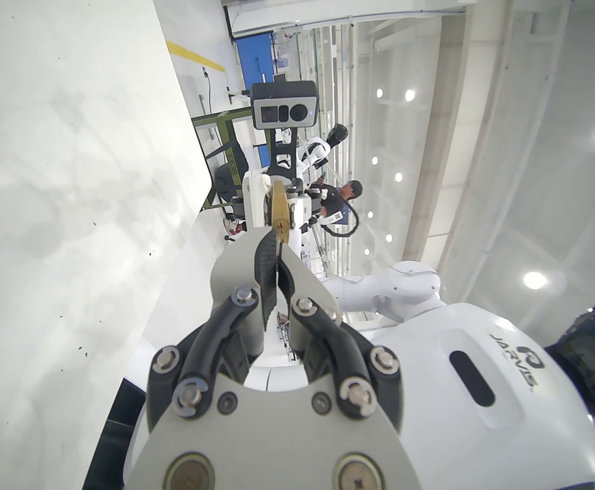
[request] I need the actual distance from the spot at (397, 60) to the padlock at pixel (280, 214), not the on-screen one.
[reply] 5.53 m
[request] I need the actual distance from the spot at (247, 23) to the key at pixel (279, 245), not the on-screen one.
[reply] 6.18 m
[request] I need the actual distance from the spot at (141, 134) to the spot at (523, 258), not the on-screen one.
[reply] 4.11 m
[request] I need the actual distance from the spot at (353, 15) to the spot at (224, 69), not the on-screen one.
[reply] 2.61 m
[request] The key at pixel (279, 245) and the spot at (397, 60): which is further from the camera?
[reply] The spot at (397, 60)
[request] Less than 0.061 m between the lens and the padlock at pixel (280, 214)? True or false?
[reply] False
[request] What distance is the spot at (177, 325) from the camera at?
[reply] 1.47 m
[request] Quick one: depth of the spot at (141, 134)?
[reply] 0.34 m
